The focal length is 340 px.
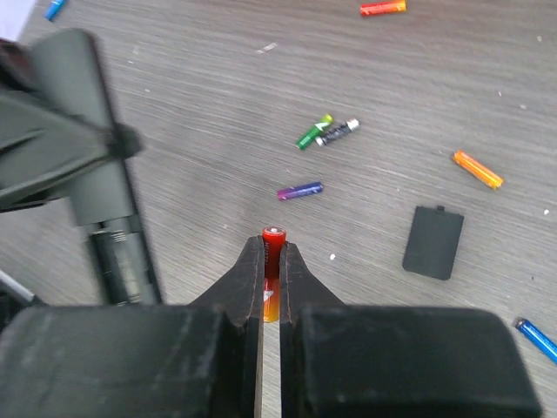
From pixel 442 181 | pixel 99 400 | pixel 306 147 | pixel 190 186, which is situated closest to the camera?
pixel 99 400

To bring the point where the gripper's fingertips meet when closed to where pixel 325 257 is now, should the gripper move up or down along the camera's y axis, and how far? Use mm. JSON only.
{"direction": "down", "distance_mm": 26}

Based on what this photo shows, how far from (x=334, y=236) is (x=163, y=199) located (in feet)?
0.638

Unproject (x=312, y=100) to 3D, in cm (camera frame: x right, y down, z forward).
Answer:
(3.3, -10.9, 34.5)

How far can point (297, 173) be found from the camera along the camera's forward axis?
0.335 metres

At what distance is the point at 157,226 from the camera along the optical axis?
1.225ft

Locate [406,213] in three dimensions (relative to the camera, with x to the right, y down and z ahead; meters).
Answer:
(0.110, 0.004, 0.296)

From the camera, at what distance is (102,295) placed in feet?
0.586

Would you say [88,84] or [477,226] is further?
[477,226]

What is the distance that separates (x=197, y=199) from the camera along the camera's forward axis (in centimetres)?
36.4

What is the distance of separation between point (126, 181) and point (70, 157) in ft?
0.090

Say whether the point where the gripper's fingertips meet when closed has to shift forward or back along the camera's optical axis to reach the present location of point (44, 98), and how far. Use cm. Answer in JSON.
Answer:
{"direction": "forward", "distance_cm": 2.2}

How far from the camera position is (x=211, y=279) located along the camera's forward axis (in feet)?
1.120

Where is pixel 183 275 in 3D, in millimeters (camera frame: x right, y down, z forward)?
(-100, 69, 352)

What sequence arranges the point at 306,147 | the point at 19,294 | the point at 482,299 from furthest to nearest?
the point at 19,294 > the point at 306,147 > the point at 482,299

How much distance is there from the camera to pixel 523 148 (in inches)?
10.91

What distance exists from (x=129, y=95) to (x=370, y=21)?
0.297 metres

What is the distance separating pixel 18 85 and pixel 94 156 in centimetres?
8.0

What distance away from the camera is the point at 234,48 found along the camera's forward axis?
15.28 inches

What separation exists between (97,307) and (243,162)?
0.327 m

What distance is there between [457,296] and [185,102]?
0.341 meters

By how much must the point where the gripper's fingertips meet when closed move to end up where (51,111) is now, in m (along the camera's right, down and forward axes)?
(-0.106, -0.064, 0.012)

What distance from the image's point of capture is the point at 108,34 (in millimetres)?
459

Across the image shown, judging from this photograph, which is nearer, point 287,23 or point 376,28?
point 376,28

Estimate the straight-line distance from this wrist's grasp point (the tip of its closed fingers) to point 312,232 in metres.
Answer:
0.173

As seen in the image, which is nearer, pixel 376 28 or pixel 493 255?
pixel 493 255

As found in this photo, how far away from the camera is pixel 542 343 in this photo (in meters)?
0.233
